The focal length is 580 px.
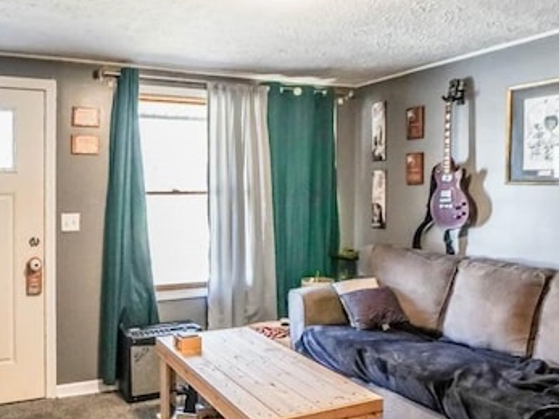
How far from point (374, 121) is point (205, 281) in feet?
5.91

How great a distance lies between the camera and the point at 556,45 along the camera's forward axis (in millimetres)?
3253

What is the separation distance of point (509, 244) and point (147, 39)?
2420 millimetres

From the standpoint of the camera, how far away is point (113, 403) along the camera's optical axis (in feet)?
11.9

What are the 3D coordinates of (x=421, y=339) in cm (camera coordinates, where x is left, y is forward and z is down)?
(-82, 337, 76)

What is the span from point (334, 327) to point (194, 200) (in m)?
1.42

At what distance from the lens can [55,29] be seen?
3.09 meters

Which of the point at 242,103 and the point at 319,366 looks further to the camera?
the point at 242,103

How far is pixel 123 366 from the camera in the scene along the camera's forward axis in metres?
3.77

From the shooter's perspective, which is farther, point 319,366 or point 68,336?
point 68,336

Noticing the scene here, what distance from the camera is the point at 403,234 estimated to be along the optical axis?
4.31m

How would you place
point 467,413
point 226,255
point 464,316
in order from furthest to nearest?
1. point 226,255
2. point 464,316
3. point 467,413

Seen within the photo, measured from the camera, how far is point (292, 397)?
2250mm

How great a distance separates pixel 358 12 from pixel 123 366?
259cm

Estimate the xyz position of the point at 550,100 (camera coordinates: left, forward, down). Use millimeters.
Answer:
(-1474, 3275, -586)

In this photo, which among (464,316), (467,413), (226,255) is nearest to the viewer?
(467,413)

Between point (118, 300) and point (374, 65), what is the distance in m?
2.36

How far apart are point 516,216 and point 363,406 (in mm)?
1823

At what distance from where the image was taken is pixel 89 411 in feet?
11.4

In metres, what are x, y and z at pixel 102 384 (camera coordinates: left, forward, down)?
(1.20, 3.84, 1.19)

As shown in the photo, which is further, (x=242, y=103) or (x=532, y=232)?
(x=242, y=103)

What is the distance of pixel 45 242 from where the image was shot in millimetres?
3699

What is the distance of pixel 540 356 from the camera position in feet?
9.47
